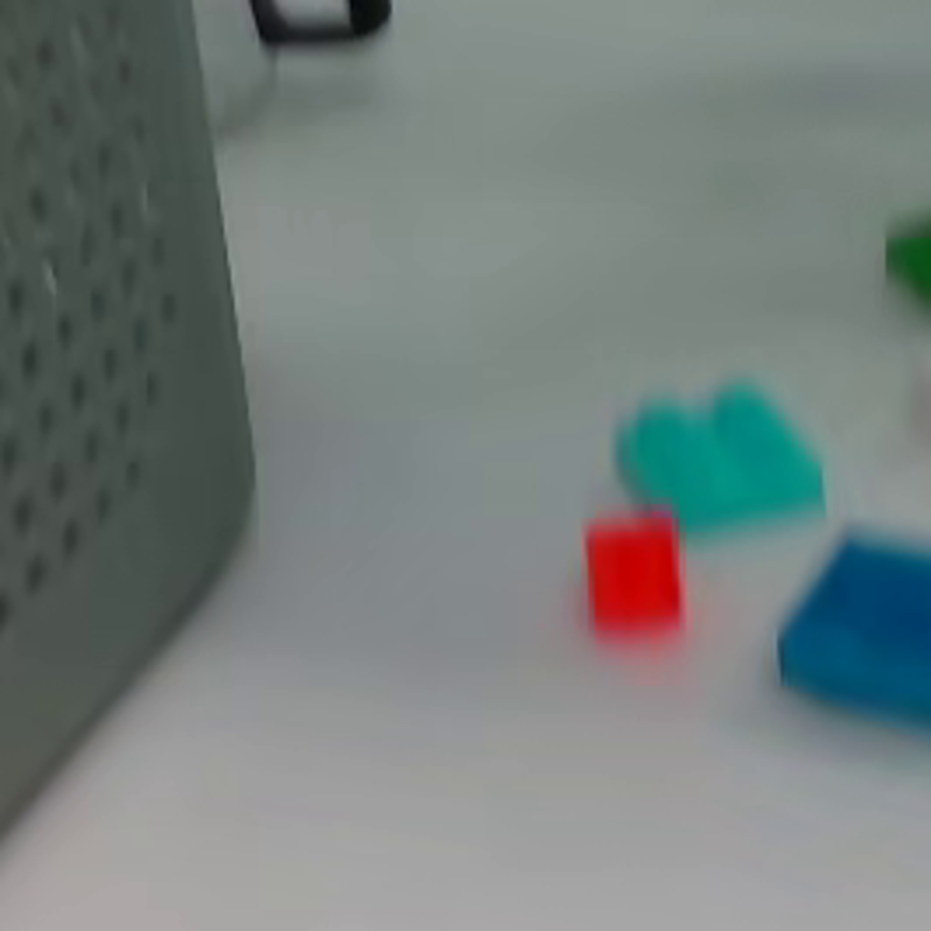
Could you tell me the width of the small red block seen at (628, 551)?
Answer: roughly 0.015 meters
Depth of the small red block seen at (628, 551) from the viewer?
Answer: roughly 0.362 meters
